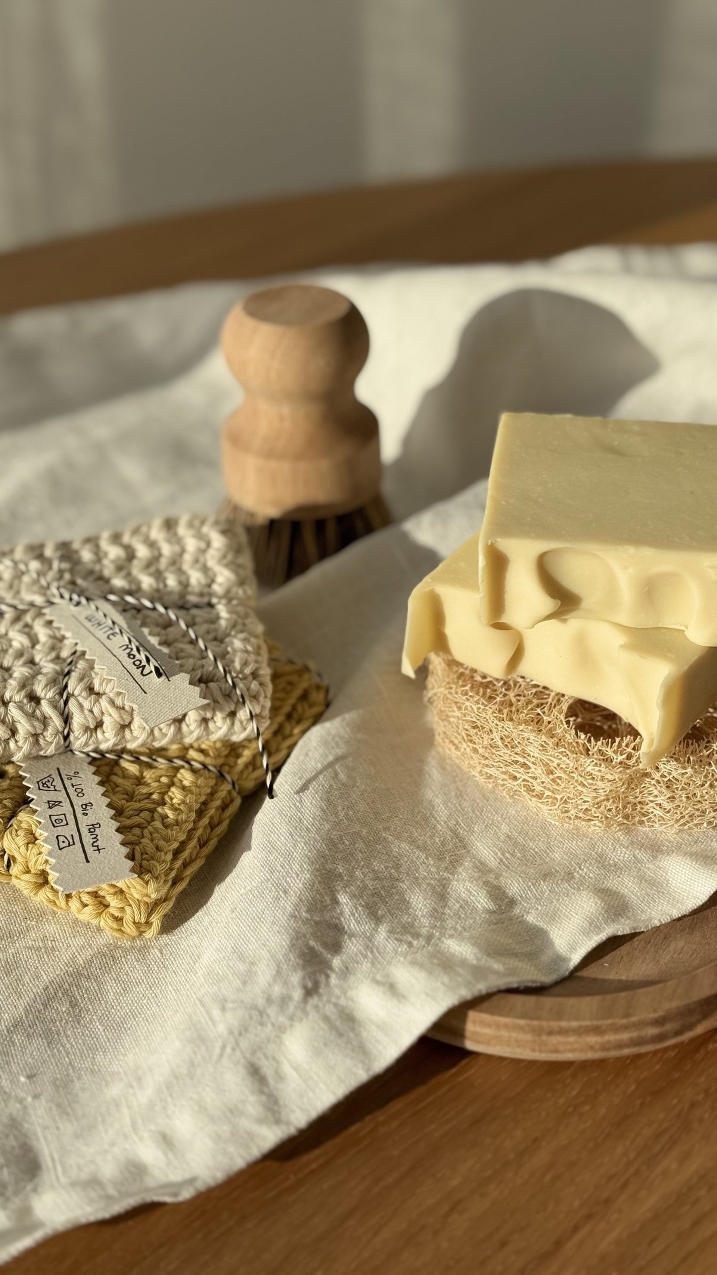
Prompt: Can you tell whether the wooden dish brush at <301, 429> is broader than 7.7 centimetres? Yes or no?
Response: No

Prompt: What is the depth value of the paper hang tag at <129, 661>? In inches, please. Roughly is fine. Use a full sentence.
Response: The paper hang tag at <129, 661> has a depth from the camera of 20 inches.

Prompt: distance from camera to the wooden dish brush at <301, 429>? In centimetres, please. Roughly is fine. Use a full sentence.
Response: The camera is separated from the wooden dish brush at <301, 429> by 59 centimetres.

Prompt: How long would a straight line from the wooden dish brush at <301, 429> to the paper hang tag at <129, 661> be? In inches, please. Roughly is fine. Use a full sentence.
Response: From the wooden dish brush at <301, 429> to the paper hang tag at <129, 661> it is 5 inches.

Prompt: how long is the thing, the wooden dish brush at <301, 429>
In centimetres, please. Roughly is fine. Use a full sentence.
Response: The overall length of the wooden dish brush at <301, 429> works out to 9 centimetres.

